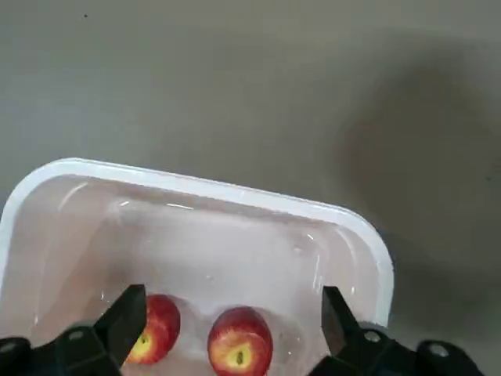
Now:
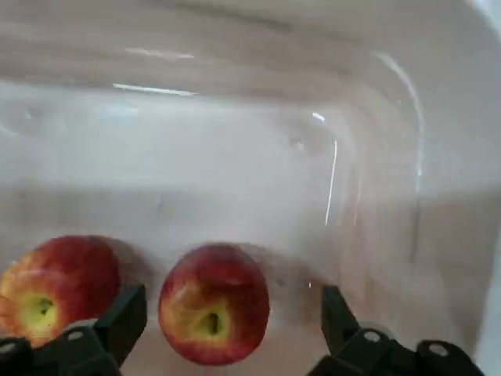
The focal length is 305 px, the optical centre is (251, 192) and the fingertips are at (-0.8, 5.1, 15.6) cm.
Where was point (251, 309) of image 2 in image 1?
[262, 350]
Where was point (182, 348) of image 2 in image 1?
[221, 371]
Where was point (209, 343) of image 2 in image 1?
[236, 370]
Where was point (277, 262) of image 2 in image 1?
[278, 322]
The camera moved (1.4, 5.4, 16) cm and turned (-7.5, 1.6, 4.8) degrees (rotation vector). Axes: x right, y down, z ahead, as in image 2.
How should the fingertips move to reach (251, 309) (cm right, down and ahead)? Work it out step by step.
In image 1: (262, 350)
Lens distortion: small, but the parallax is too slight for a reliable depth
Estimated depth ≈ 18.6 cm
Right of the camera = (x - centre x) * depth / focal length = (251 - 251) * 18.6 / 305 = 0.0 cm
Down from the camera = (y - centre y) * depth / focal length = (309 - 192) * 18.6 / 305 = 7.1 cm
From the fingertips = (right, down, depth) - fingertips = (0.0, 7.1, 18.6) - (-0.8, 5.1, 15.6) = (0.8, 2.0, 3.0) cm
Between the fingers? no
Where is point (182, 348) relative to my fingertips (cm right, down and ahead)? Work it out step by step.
In image 1: (221, 371)
Lens distortion: small
With the camera's turn undone = (221, 371) rotated by (7.5, -1.6, -4.8) degrees = (227, 323)
Shift in x = 227 - 182 = 45 px
Pixels from centre = 227 - 251 = -24 px
Depth = (focal length * move right - pixels from centre * move ahead) / shift = (305 * 1.4 - (-24) * 16) / 45 = (427 - (-384)) / 45 = 811 / 45 = 18.0 cm
Right of the camera = (x - centre x) * depth / focal length = (182 - 251) * 18.0 / 305 = -4.1 cm
Down from the camera = (y - centre y) * depth / focal length = (348 - 192) * 18.0 / 305 = 9.2 cm
From the fingertips = (right, down, depth) - fingertips = (-4.1, 9.2, 18.0) - (-0.8, 5.1, 15.6) = (-3.3, 4.1, 2.4) cm
Between the fingers? no
